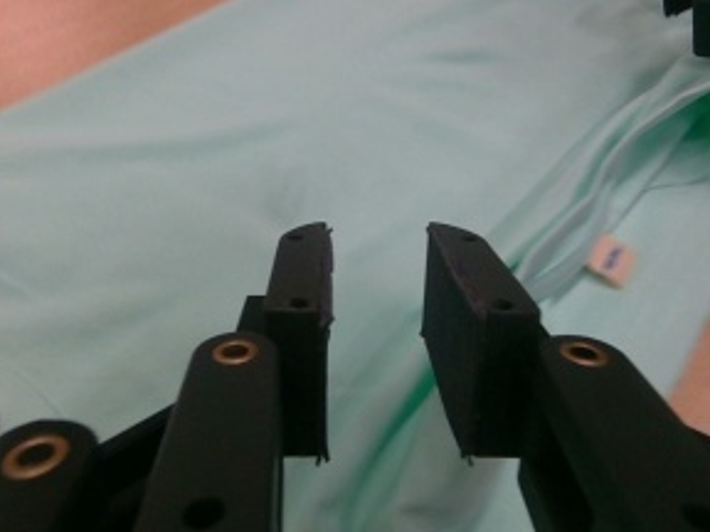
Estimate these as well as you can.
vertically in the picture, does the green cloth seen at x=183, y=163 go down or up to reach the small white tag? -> down
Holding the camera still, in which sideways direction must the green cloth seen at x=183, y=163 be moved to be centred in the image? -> right
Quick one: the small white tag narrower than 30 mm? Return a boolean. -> true
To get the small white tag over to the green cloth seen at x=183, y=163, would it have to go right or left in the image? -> left
